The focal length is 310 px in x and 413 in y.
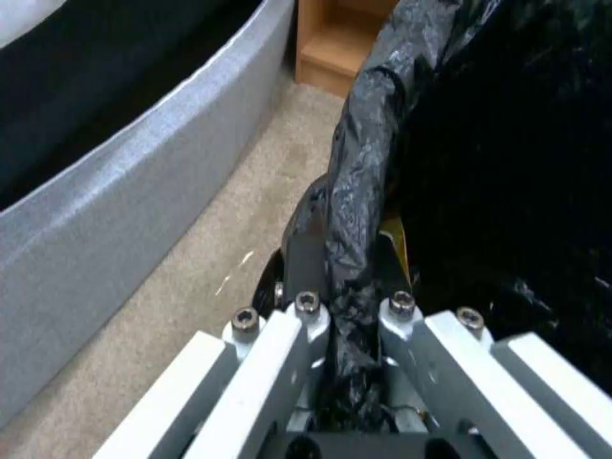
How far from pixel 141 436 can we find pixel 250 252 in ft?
1.614

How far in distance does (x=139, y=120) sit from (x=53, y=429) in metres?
0.314

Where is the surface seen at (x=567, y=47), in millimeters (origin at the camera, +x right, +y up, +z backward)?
(125, 65, -147)

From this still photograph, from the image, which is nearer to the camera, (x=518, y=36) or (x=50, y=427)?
(x=518, y=36)

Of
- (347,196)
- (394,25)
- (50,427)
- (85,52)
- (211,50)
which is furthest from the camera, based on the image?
(211,50)

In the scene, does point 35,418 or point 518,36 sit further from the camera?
point 35,418

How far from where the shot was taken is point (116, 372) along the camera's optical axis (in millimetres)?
427

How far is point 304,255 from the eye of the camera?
114mm

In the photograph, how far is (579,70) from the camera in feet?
0.492

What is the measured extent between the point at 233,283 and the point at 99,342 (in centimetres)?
19.9

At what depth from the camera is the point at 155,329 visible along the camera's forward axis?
464 millimetres

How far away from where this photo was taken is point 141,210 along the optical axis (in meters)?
0.430

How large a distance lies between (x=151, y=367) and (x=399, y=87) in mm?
445

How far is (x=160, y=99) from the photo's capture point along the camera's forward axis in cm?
43.9

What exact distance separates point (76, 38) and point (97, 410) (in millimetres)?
337

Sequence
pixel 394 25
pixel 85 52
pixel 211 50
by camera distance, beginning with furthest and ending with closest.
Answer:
pixel 211 50 > pixel 85 52 > pixel 394 25

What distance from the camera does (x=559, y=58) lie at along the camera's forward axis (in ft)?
0.494

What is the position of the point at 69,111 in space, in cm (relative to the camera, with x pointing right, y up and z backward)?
(-25.7, 9.6, -33.5)

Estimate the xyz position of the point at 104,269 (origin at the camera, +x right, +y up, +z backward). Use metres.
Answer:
(-0.268, -0.040, -0.410)

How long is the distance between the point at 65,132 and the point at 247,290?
0.287 m

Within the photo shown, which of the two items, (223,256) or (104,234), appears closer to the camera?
(104,234)

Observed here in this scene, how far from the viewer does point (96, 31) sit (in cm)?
33.4

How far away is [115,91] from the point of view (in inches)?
14.79
